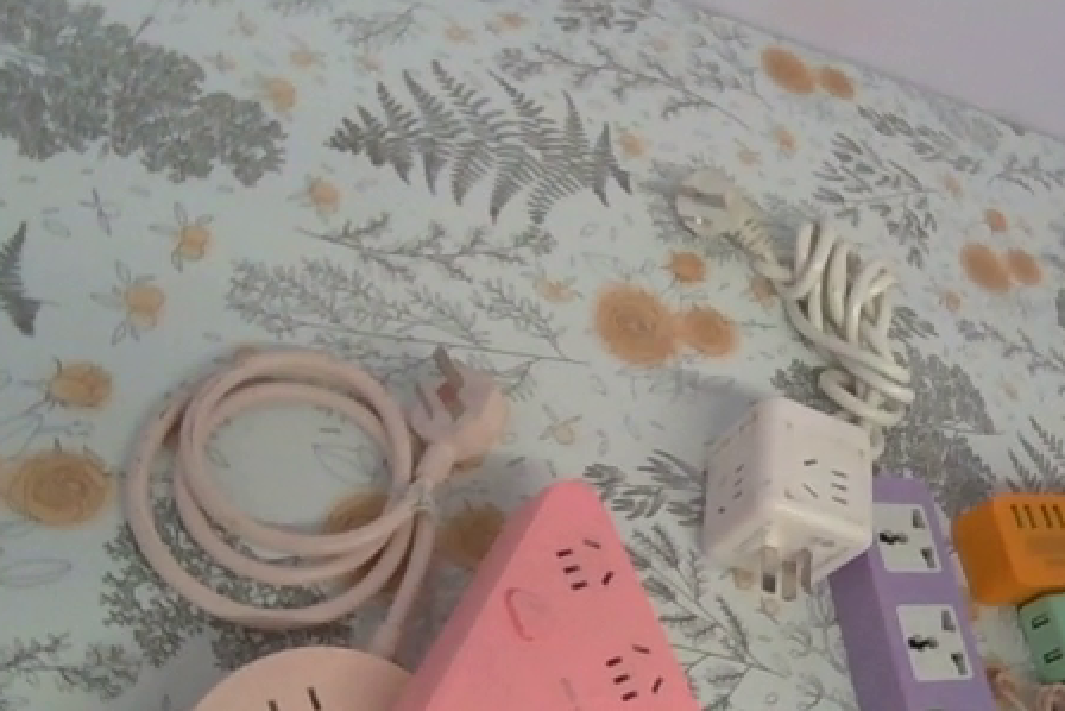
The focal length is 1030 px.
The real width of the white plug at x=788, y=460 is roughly 7 cm.
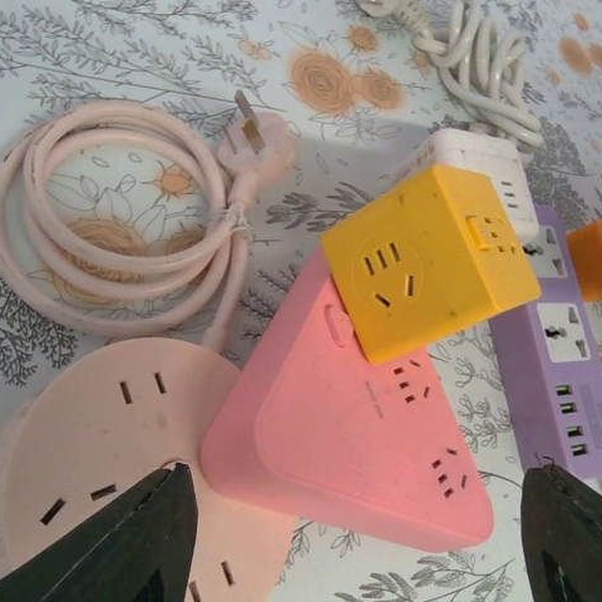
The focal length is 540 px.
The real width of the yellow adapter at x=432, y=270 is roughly 8 cm.
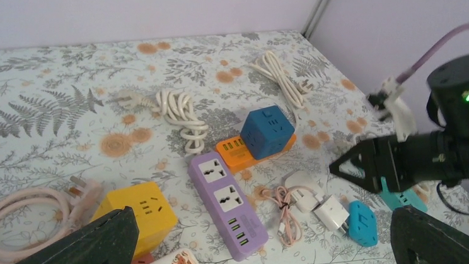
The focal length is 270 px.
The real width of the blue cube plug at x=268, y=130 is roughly 8 cm.
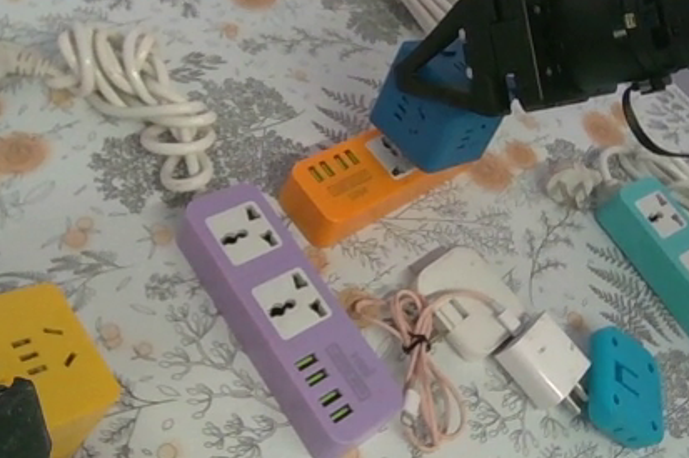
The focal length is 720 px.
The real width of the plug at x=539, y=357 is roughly 5 cm.
